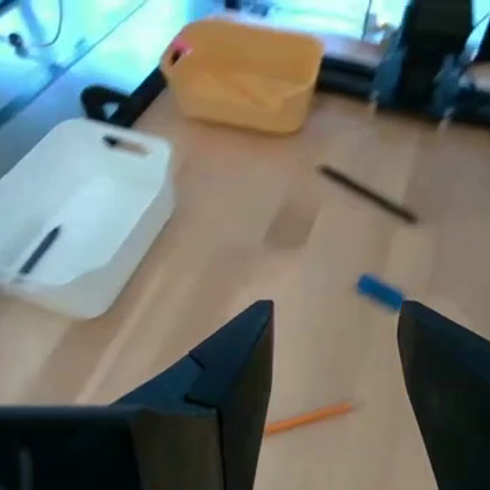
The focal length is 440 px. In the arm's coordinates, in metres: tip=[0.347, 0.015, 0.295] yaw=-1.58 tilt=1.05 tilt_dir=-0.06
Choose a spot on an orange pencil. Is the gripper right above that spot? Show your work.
Orange pencil: pixel (334, 410)
Spot straight below the gripper: below the image
Gap right in the image ≈ 0.046 m
Gap up in the image ≈ 0.086 m
Image right, in the arm's axes = (cos(yaw), sin(yaw)) = (cos(-1.58), sin(-1.58)) = (-0.009, -1.000)
Image up, in the arm's axes = (-sin(yaw), cos(yaw)) = (1.000, -0.009)
Move = gap right * image right + gap up * image up = 0.046 * (-0.009, -1.000) + 0.086 * (1.000, -0.009) = (0.086, -0.047) m
New position = tip + move = (0.347, 0.015) + (0.086, -0.047) = (0.433, -0.032) m
Distance to move = sqrt(0.086^2 + (-0.047)^2) = 0.098 m
Lined up (within 0.02 m)? 0.098 >= 0.02, so no
